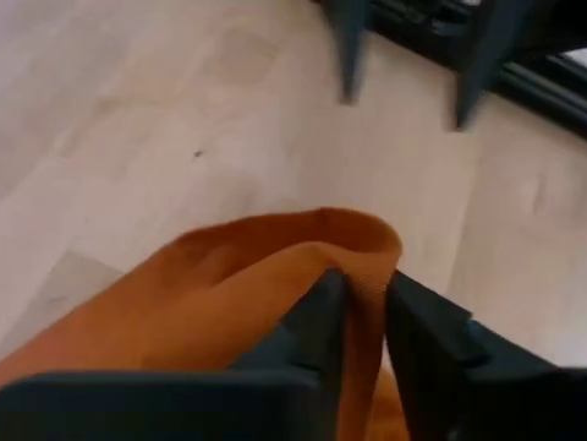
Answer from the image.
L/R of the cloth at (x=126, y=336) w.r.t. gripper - Left.
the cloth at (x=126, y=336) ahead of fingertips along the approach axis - 73 millimeters.
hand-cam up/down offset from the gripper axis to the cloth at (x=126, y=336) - Down: 68 millimeters.
